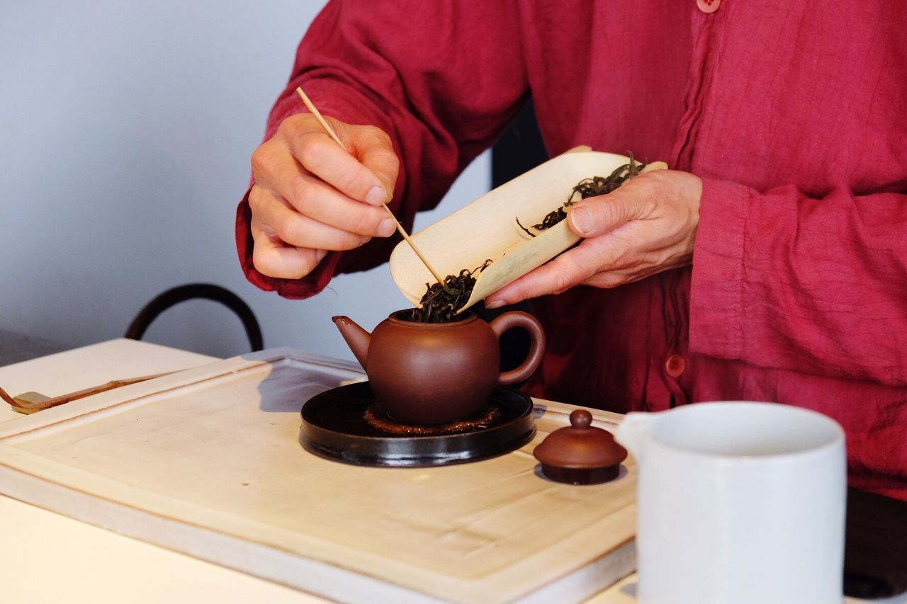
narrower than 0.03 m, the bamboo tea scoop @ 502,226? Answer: no
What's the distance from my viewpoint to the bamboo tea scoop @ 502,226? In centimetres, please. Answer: 95.5 cm
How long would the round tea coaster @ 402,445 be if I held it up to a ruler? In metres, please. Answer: 0.129 m
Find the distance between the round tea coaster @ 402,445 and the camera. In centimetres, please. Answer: 80.0 cm
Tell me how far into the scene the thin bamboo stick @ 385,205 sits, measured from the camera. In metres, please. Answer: 0.886 m
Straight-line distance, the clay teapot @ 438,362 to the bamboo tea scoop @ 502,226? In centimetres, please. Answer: 16.7 cm
